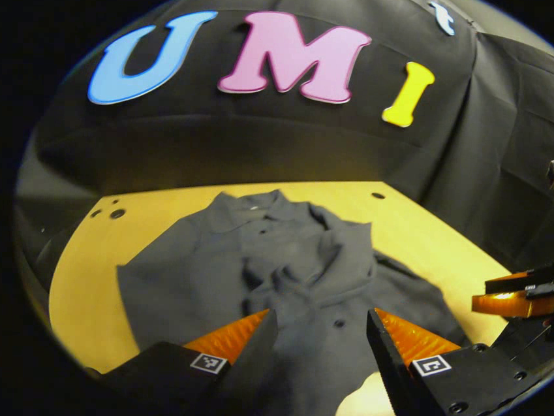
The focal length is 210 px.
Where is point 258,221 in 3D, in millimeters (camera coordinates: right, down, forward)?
(-42, 34, 470)

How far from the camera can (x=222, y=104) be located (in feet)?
1.502

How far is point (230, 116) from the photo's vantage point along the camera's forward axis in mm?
487

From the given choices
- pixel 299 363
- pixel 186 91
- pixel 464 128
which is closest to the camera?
pixel 299 363

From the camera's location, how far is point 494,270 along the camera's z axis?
0.334 meters

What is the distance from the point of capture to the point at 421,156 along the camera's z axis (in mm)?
737

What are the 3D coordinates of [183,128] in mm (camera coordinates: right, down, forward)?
(-253, -230, 472)

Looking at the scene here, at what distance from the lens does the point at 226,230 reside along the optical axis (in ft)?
1.476

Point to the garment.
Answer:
[273,274]

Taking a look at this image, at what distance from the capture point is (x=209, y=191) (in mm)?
611

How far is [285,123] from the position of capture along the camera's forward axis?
54.5 centimetres

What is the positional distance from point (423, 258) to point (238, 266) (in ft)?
1.380

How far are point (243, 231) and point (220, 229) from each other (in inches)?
2.05

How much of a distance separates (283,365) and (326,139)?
0.630 m

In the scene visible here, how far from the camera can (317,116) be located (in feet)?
1.788

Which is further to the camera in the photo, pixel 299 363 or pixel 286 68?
pixel 286 68

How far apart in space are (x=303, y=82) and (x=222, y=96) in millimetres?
209

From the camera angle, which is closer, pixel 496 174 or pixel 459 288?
pixel 459 288
